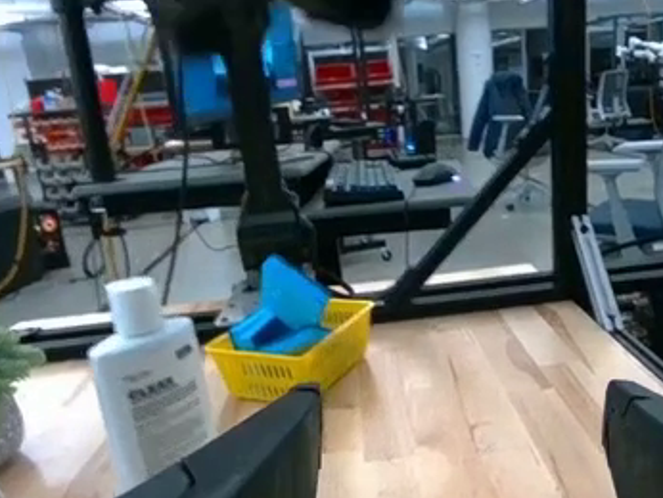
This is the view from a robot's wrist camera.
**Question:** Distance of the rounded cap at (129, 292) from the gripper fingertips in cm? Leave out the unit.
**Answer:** 30.0

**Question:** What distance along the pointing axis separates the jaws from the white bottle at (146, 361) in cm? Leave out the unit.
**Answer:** 23.2

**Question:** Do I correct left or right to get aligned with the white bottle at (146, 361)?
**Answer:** left

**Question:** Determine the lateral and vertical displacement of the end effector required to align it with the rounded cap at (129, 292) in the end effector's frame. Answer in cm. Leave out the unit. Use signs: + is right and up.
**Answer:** -17.2, -6.2

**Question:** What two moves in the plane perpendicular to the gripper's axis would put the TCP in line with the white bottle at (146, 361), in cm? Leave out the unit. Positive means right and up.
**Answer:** -16.6, -10.3

